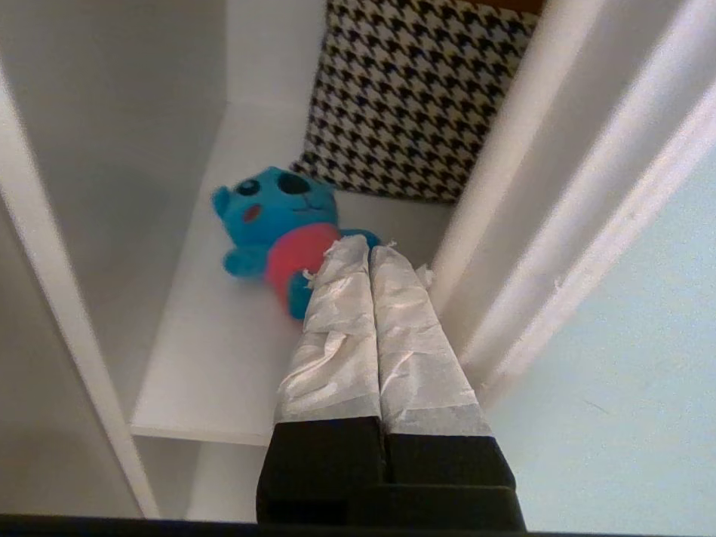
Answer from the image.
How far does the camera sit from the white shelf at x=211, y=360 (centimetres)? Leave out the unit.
41
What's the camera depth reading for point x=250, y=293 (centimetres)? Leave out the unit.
47
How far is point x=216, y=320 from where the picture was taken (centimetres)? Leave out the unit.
44
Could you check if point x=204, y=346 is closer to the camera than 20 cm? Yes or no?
no
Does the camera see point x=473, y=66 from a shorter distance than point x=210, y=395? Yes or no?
no
